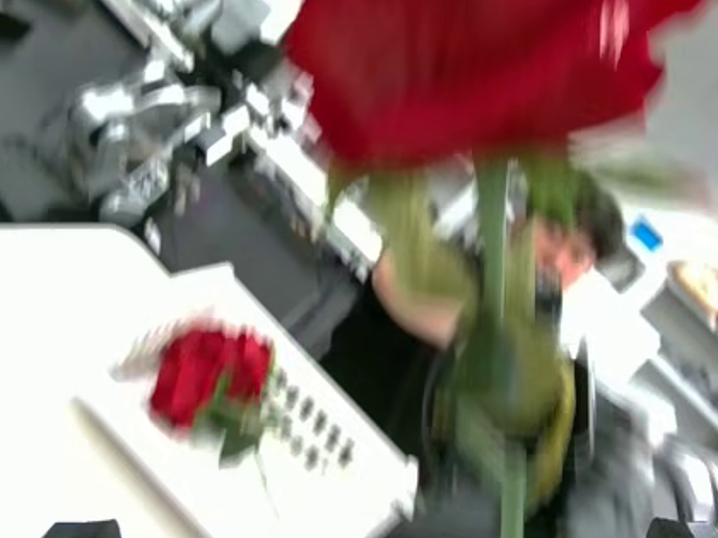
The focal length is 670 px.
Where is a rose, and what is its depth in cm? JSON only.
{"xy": [188, 373], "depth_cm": 72.4}
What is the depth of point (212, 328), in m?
0.795
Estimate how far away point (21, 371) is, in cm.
60.9
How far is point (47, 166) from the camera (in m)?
2.409
